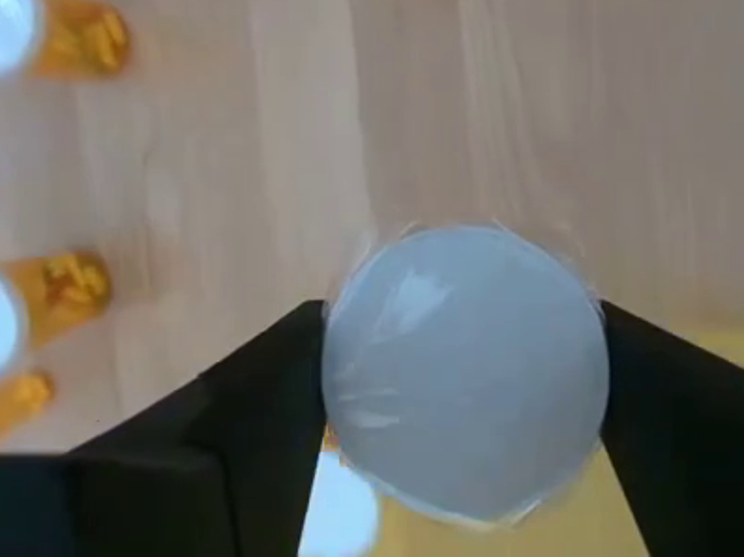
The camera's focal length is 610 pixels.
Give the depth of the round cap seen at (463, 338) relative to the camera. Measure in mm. I'd say 93 millimetres.
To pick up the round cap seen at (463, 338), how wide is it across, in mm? My estimate is 44 millimetres.
